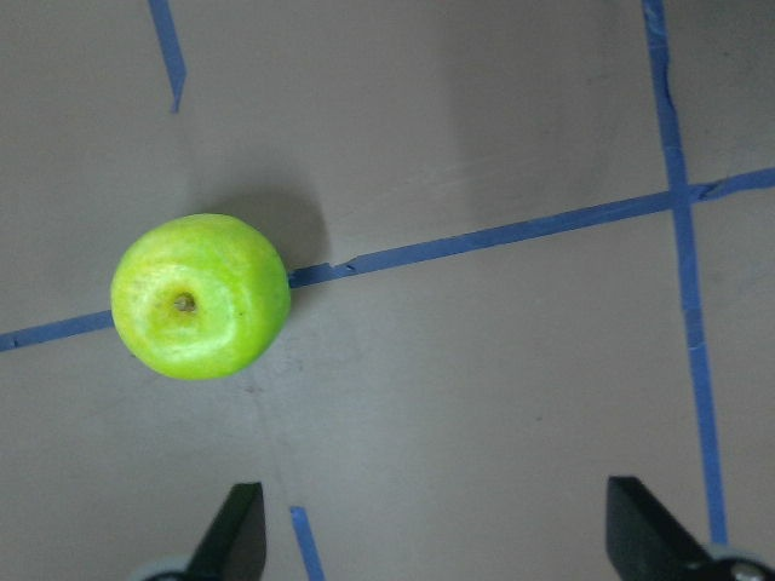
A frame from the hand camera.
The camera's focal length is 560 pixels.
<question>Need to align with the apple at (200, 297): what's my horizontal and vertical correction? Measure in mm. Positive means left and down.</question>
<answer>97, -44</answer>
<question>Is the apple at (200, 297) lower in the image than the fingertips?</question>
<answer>no</answer>
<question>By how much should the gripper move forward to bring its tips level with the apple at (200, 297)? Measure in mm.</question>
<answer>97</answer>
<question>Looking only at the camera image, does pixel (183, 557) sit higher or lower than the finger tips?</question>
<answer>lower</answer>
